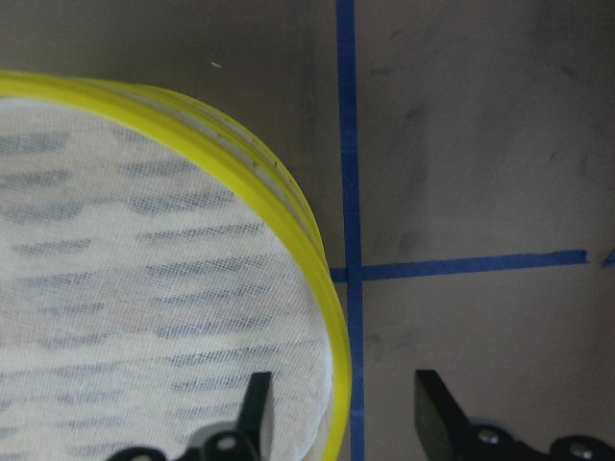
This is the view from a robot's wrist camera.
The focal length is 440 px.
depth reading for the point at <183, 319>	21.2cm
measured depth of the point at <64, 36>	26.2cm
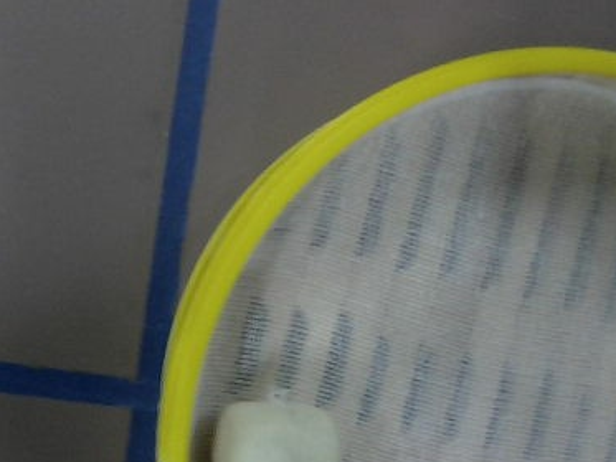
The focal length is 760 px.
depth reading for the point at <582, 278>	25.9cm
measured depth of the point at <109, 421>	25.2cm
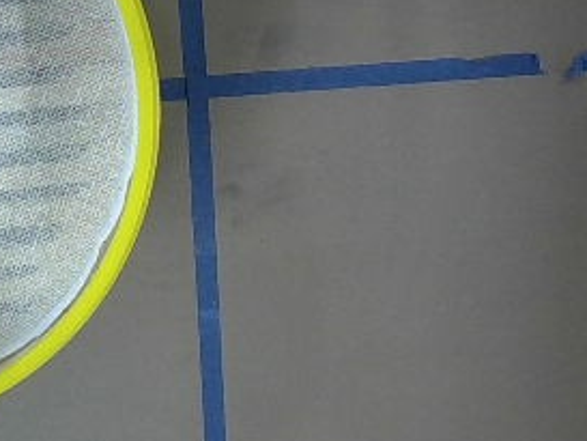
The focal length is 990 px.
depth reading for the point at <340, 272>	46.1cm
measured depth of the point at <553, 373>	48.8cm
